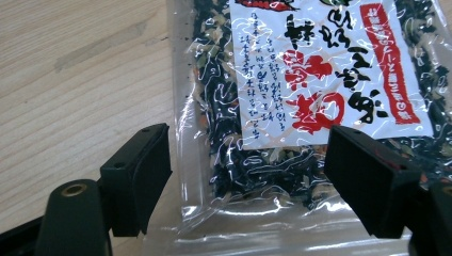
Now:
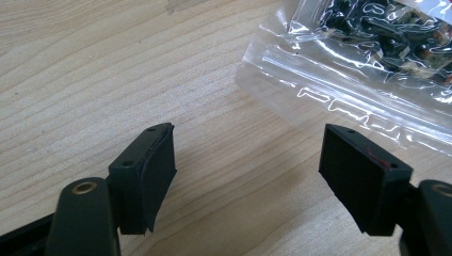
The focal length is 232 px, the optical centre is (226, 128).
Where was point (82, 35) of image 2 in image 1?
out of view
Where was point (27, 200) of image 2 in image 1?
out of view
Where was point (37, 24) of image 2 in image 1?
out of view
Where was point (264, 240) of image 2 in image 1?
out of view
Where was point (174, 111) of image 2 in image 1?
[54, 167]
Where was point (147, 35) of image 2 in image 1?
[34, 95]
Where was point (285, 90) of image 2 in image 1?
hidden
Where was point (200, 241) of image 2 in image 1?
out of view
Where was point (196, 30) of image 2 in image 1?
[82, 85]
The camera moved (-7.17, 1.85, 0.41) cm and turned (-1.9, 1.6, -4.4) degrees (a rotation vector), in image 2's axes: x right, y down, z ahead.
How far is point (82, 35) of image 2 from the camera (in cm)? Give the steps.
Same point in image 1: out of view, so can't triangulate
Estimated depth ≈ 12.4 cm
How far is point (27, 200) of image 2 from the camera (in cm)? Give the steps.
Same point in image 1: out of view, so can't triangulate
Estimated depth ≈ 10.2 cm
